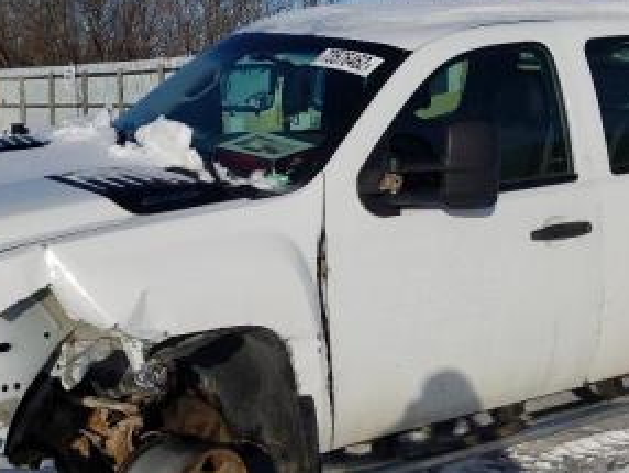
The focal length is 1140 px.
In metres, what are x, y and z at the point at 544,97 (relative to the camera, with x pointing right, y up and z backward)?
(0.95, 0.57, -4.72)

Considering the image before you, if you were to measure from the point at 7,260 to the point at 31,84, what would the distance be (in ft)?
114

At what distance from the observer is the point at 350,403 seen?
13.8 ft

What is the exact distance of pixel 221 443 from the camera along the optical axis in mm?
4115

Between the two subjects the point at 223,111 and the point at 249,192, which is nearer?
the point at 249,192

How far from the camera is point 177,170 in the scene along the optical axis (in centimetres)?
437

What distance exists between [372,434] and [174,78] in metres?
1.98

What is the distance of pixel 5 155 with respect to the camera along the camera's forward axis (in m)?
4.68

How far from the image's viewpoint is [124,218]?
12.3 ft

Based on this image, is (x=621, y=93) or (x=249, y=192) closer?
(x=249, y=192)

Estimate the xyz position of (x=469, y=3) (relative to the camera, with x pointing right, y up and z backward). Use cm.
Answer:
(71, 106, -521)

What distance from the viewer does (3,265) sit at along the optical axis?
350 centimetres

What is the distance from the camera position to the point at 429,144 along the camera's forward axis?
4.35 m

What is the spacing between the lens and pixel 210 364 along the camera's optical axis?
400cm

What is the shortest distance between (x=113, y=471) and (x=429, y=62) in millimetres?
1930

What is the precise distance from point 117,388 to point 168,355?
8.8 inches

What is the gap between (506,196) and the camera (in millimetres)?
4496

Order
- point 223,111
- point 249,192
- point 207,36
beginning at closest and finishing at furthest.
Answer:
point 249,192
point 223,111
point 207,36

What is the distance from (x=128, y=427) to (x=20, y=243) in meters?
0.78

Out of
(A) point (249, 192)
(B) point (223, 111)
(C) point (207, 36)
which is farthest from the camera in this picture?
(C) point (207, 36)

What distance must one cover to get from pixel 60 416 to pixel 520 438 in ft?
6.11

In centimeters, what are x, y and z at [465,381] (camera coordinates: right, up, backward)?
(60, -58, -452)

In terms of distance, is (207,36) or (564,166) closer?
(564,166)
